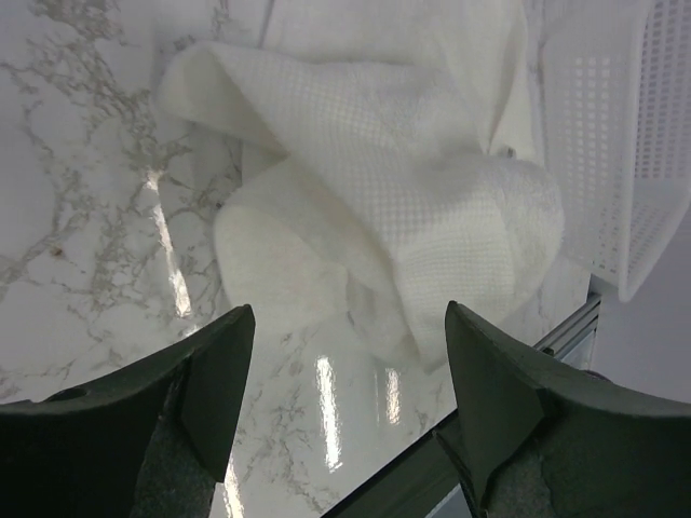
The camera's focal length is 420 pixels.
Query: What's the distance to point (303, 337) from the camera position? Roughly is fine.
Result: 32 centimetres
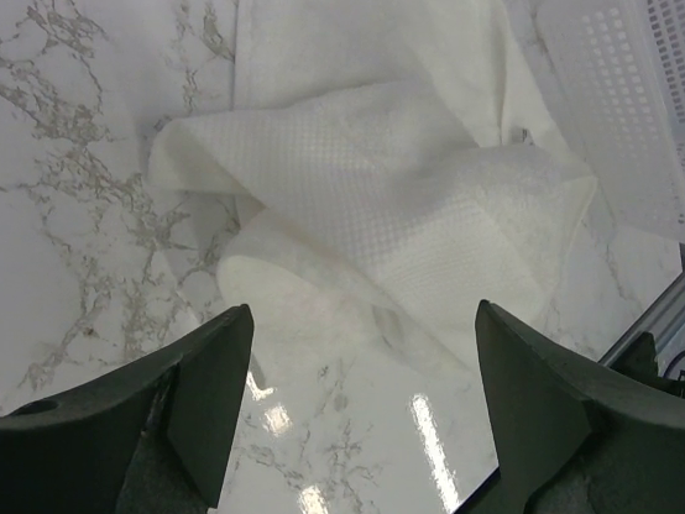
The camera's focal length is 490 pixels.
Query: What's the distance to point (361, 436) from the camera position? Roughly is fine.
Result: 37 centimetres
